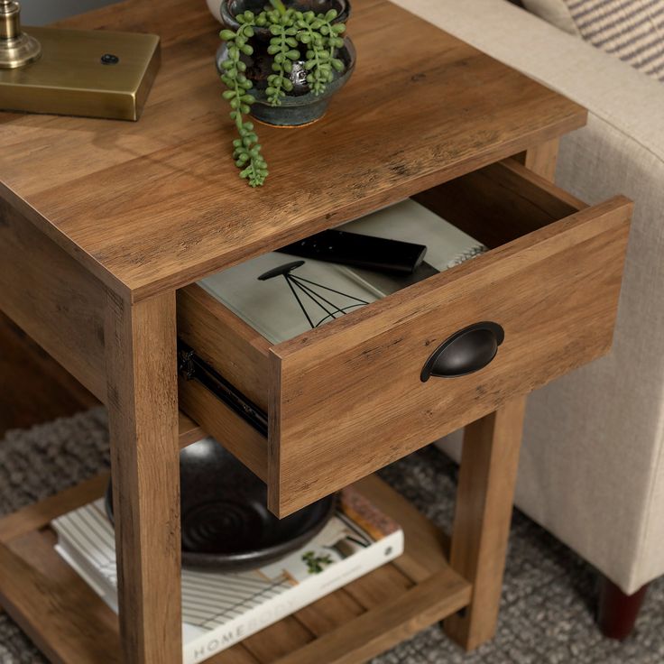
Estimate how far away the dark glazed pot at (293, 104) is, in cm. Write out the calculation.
Endpoints: (216, 65), (356, 59)
Physical span ≈ 11.0 cm
Apparent span = √((356 − 216)² + (65 − 59)²) = 140 px
Focal length ≈ 2550 px
Distance = focal length × physical span / apparent span = 2550 × 11.0 / 140 = 200.4 cm
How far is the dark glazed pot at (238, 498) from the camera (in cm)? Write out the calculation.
Endpoints: (180, 502), (339, 502)
Physical span ≈ 14.4 cm
Apparent span = 339 − 180 = 159 px
Distance = focal length × physical span / apparent span = 2550 × 14.4 / 159 = 230.9 cm
